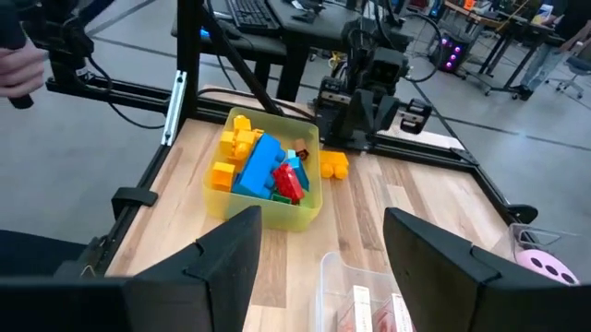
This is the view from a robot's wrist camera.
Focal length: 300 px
Along the gripper's forward direction, how far do the fingertips have left to the blue block at (255, 181)? I need it in mm.
Answer: About 352 mm along the axis.
How far must I translate sideways so my jaws align with the blue block at (255, 181)? I need it in mm.
Answer: Roughly 76 mm left for the blue block at (255, 181).
